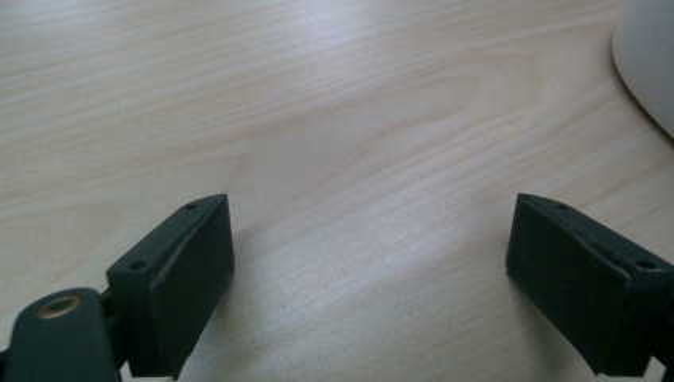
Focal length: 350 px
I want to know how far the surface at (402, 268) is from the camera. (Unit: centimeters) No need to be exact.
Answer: 11
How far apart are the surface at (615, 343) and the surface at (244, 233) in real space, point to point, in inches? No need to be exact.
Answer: 4
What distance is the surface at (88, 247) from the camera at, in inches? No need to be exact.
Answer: 4
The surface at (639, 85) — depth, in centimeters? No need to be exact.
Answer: 13
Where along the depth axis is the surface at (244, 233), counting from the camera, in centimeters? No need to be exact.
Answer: 11
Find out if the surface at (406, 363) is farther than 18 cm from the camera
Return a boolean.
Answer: False
